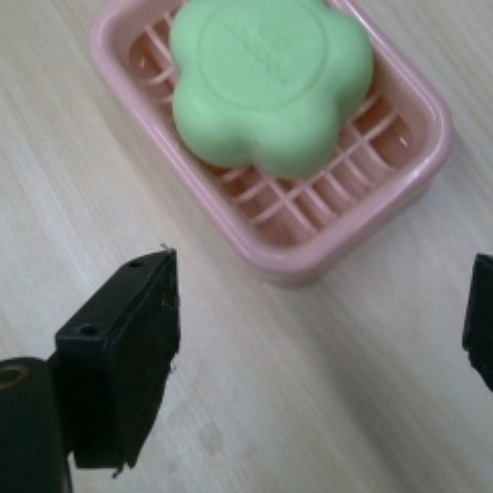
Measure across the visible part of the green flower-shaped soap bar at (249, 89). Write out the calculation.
True size: about 5.8 cm
Edges: (175, 89), (366, 89)
Size in the image = 366 - 175 = 191 px
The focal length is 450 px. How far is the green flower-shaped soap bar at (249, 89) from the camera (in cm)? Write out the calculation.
Distance from the camera = focal length * true size / size in the image = 450 * 5.8 / 191 = 13.7 cm
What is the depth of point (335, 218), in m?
0.144
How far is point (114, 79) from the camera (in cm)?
15.3
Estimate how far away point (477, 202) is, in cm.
17.2
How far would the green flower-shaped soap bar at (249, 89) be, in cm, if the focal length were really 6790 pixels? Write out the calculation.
Distance from the camera = focal length * true size / size in the image = 6790 * 5.8 / 191 = 206.2 cm
